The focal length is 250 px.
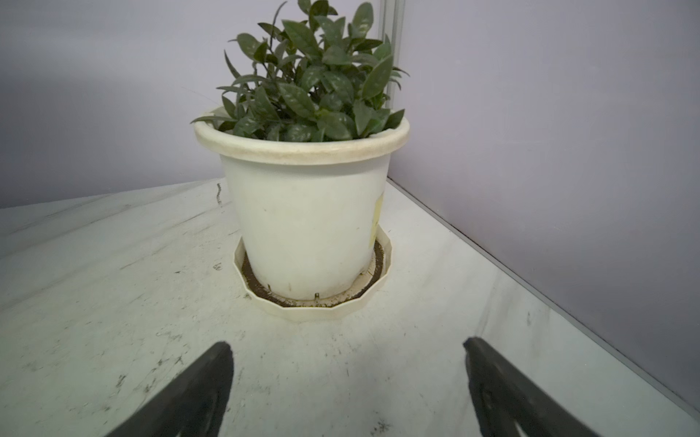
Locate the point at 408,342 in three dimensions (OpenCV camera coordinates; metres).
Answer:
(0.051, 0.100, 0.200)

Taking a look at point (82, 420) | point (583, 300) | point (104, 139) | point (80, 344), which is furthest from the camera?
point (104, 139)

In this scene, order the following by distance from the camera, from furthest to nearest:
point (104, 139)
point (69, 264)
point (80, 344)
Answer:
1. point (104, 139)
2. point (69, 264)
3. point (80, 344)

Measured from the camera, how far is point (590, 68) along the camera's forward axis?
0.759ft

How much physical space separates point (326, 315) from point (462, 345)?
4.47 inches

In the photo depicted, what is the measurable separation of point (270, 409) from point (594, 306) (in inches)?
13.03

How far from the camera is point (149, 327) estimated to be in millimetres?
199

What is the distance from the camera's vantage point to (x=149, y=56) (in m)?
0.34

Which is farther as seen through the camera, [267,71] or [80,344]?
[80,344]

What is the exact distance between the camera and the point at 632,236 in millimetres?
227

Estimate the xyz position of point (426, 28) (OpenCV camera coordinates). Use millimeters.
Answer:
(129, -275, 394)

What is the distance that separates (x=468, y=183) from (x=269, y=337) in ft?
1.09

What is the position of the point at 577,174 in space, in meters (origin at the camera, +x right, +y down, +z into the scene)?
(0.241, -0.036, 0.255)

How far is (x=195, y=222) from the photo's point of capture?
12.48 inches

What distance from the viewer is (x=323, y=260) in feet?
0.65

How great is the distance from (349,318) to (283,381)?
6.8 cm

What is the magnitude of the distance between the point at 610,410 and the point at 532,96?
0.28 m

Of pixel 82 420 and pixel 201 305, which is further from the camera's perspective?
pixel 201 305

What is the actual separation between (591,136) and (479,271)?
0.16 m

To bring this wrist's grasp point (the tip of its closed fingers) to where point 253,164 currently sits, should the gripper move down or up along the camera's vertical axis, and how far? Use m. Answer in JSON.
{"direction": "up", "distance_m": 0.077}

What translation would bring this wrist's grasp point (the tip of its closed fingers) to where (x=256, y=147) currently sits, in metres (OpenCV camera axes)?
(-0.049, -0.084, 0.042)

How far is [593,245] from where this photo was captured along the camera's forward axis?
0.25 metres

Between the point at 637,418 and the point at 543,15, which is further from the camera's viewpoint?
the point at 543,15

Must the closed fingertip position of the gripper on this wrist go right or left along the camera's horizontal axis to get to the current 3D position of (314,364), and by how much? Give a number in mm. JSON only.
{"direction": "left", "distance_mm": 22}

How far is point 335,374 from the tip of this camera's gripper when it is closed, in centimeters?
10.3

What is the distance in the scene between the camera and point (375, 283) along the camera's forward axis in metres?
0.22

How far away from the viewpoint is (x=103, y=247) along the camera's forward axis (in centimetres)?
27.0
